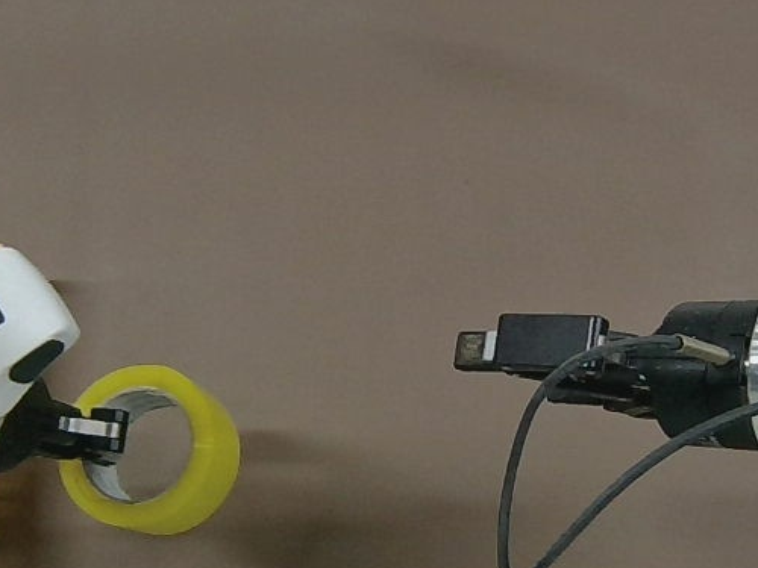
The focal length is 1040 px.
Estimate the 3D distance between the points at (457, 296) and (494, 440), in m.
0.13
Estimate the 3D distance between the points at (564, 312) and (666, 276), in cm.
9.4
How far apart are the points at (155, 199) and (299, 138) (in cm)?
13.5
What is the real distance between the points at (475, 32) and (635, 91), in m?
0.15
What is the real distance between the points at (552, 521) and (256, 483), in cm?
24.9
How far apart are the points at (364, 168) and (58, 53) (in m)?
0.29
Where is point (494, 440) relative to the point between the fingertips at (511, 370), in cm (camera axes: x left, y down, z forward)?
0.3, 5.9, 26.0
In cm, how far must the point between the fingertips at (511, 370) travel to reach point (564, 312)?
27.8
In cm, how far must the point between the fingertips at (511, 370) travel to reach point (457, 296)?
28.1
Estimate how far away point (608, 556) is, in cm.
86.0
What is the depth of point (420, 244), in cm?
89.4
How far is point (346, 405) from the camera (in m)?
0.88
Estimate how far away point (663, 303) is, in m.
0.89
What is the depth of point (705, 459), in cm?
87.6
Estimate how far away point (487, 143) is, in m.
0.91
